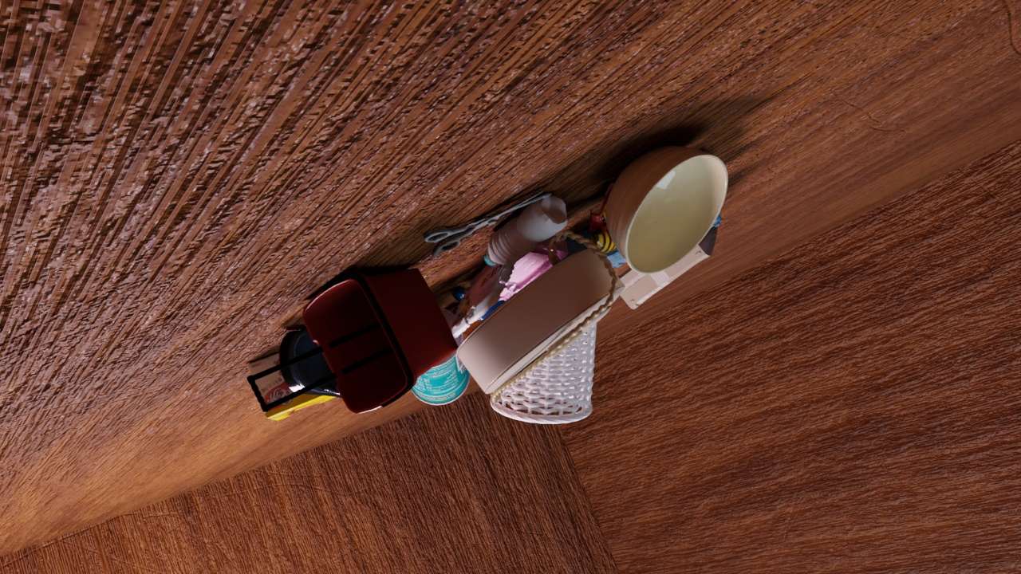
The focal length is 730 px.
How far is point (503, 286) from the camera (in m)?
0.931
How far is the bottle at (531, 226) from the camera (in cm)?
84.3
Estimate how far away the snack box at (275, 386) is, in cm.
104.8
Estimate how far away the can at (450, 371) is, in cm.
111.1
